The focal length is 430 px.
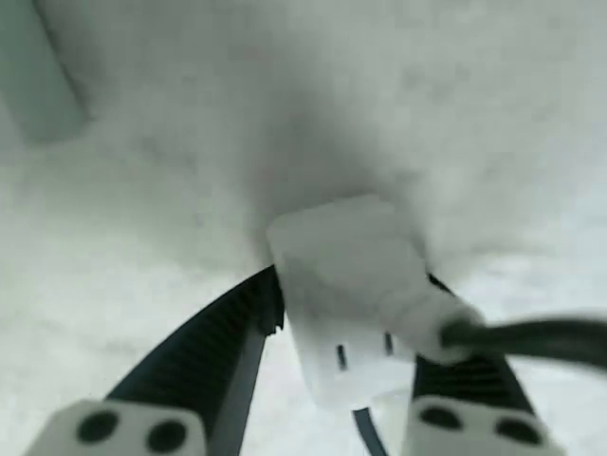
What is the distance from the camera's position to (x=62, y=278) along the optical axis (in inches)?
5.42

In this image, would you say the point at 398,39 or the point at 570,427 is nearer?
the point at 398,39

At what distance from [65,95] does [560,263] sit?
15.2 cm

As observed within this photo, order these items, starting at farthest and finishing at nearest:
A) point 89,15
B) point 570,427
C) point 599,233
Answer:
1. point 570,427
2. point 599,233
3. point 89,15

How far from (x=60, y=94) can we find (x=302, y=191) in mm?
67

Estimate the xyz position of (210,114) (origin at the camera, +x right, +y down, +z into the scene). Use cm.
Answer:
(-2.3, -2.9, 11.5)

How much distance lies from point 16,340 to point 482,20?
0.175 m

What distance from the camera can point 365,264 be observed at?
0.359ft

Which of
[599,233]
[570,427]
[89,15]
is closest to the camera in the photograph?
[89,15]

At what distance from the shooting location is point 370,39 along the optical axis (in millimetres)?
108

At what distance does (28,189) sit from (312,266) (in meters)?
0.085

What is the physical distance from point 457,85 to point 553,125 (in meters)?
0.030

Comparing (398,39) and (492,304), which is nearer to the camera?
(398,39)

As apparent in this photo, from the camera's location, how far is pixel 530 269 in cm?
13.9

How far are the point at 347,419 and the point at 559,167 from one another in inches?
4.57

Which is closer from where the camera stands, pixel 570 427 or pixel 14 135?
pixel 14 135

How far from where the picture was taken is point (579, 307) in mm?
145

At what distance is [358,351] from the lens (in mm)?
116

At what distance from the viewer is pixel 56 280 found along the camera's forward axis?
5.43 inches

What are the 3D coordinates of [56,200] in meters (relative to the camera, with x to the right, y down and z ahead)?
(-0.070, -0.006, 0.126)

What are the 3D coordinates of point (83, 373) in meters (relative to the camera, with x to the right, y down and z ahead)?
(-0.077, 0.054, 0.156)

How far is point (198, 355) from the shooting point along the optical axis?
0.095 metres

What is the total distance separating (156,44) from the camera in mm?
107
